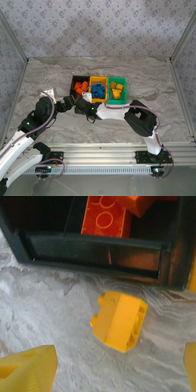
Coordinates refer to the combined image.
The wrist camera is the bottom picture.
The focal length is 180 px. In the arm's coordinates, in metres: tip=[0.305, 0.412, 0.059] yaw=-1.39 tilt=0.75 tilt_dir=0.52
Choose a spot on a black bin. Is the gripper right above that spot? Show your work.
Black bin: pixel (86, 249)
Where the gripper would land: (124, 351)
Error right in the image ≈ -0.020 m
Error up in the image ≈ 0.059 m
Image right, in the arm's axes = (cos(yaw), sin(yaw)) = (cos(-1.39), sin(-1.39)) = (0.180, -0.984)
Image up, in the arm's axes = (-sin(yaw), cos(yaw)) = (0.984, 0.180)
Move = error right × image right + error up × image up = -0.020 × (0.180, -0.984) + 0.059 × (0.984, 0.180) = (0.054, 0.030) m
New position = tip + move = (0.305, 0.412) + (0.054, 0.030) = (0.359, 0.442) m
Distance to move = √(0.054² + 0.030²) = 0.062 m
Lined up (within 0.02 m)? 0.062 ≥ 0.02, so no
